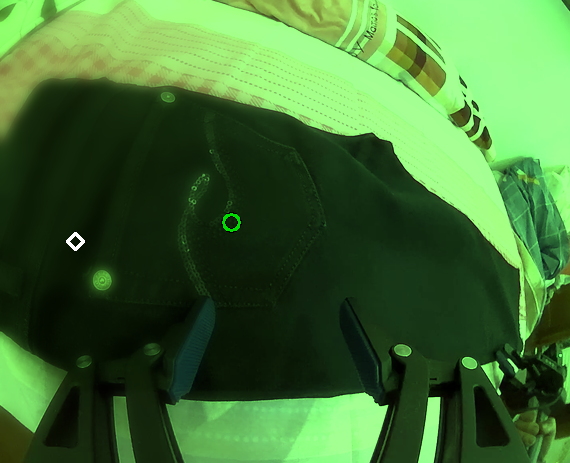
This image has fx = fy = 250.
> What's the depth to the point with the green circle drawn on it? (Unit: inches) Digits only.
5.5
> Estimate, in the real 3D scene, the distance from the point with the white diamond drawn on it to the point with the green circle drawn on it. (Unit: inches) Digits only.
3.5
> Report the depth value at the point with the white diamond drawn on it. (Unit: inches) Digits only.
3.6
